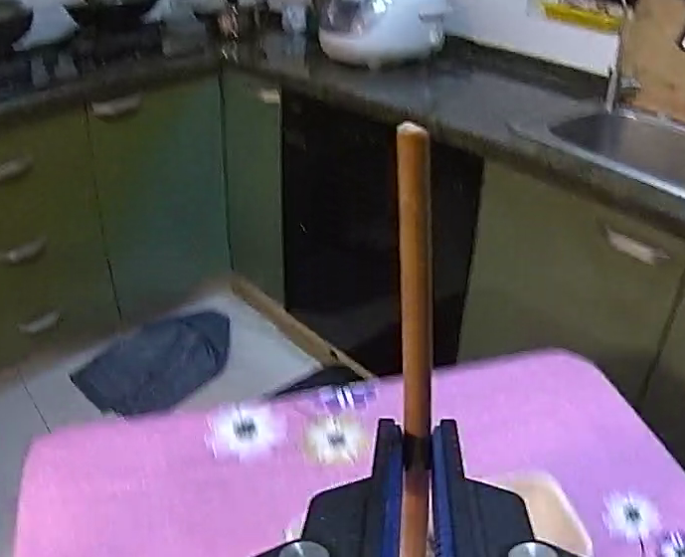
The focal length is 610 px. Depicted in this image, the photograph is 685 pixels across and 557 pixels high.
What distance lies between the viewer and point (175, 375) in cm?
167.8

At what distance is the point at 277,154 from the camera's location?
1.542 m

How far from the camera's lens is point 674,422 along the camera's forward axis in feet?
2.988

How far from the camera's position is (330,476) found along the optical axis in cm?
50.3

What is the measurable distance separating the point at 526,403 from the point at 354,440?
0.578 feet

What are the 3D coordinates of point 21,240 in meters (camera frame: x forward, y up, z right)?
(1.413, 0.099, -0.825)

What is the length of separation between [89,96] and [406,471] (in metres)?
1.504

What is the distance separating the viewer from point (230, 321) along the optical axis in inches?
75.26

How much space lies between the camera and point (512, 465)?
0.511m

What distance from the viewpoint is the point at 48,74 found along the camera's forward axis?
142.5 centimetres

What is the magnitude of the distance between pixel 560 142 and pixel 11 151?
1215 mm

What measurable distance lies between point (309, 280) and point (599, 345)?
0.845 metres

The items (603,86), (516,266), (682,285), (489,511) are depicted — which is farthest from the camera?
(603,86)

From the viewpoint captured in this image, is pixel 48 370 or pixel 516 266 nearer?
pixel 516 266

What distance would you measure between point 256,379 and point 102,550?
1268mm

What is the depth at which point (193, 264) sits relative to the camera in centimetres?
185.4

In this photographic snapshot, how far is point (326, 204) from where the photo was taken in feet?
4.783

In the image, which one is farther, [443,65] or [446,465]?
[443,65]

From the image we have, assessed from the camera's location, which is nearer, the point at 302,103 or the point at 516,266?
the point at 516,266

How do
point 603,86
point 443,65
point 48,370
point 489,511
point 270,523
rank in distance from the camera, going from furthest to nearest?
1. point 48,370
2. point 443,65
3. point 603,86
4. point 270,523
5. point 489,511

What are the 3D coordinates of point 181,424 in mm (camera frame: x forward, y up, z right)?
(553, -135, -154)

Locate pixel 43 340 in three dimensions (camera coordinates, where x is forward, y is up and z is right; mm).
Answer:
(1585, -169, -852)

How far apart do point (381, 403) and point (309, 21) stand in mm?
1515
